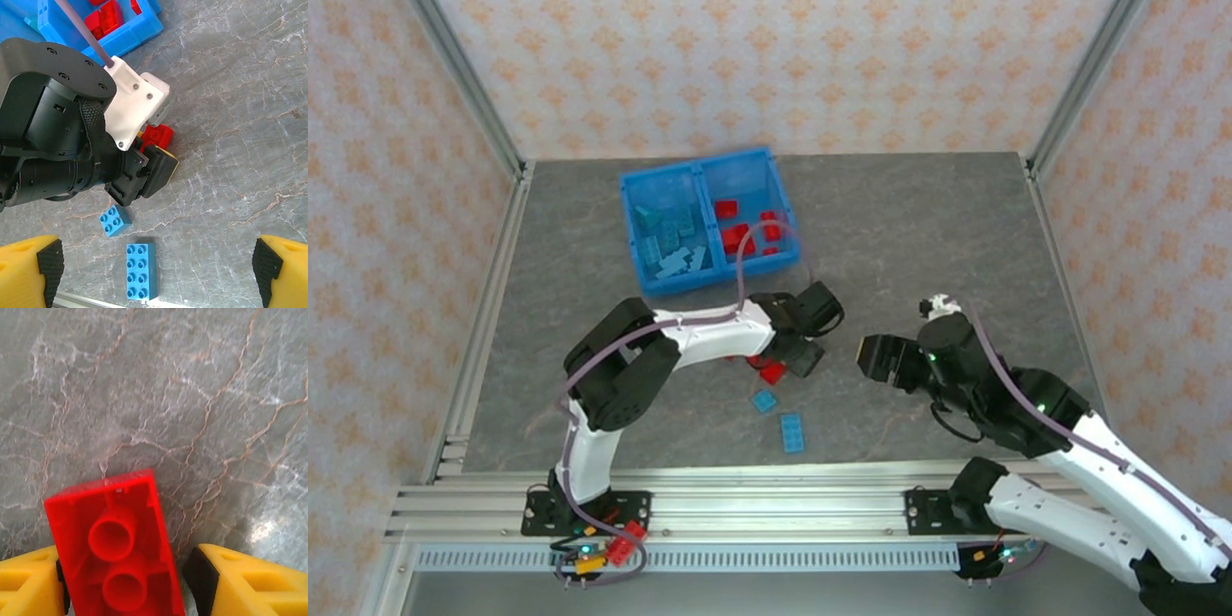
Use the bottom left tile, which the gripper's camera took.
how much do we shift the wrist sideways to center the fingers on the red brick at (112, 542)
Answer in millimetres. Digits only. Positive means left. 7
